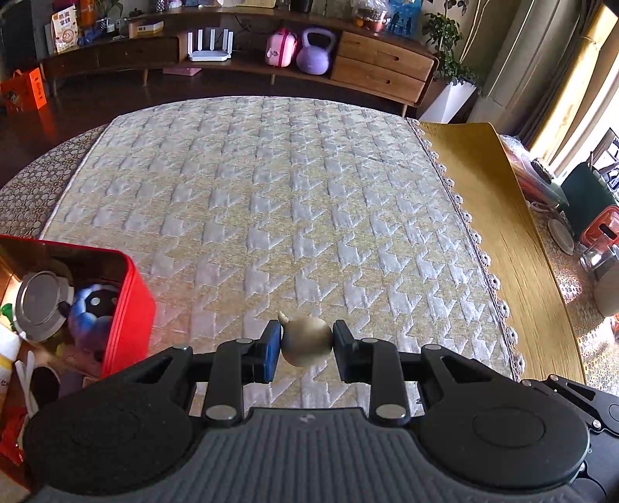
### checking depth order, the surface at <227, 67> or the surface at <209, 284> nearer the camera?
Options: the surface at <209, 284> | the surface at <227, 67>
the surface at <209, 284>

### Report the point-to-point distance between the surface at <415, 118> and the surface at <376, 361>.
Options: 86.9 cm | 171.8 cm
171.8 cm

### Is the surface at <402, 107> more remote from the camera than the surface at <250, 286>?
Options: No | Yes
Yes

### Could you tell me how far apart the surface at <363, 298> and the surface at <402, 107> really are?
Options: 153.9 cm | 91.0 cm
153.9 cm

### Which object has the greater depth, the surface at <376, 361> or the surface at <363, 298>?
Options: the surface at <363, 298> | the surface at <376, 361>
the surface at <363, 298>

